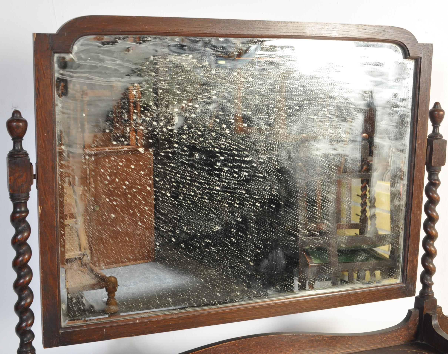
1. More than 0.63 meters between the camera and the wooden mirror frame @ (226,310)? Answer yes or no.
yes
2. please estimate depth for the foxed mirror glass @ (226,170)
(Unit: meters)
1.3
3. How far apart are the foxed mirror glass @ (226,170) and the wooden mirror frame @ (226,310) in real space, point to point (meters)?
0.3
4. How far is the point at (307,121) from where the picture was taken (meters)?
1.3
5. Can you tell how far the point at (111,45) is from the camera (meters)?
1.2
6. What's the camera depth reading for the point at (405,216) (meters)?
1.4
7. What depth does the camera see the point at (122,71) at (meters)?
1.2
